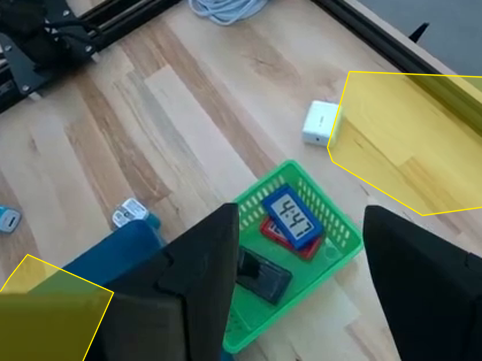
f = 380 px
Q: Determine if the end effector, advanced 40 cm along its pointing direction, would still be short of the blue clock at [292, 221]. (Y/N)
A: N
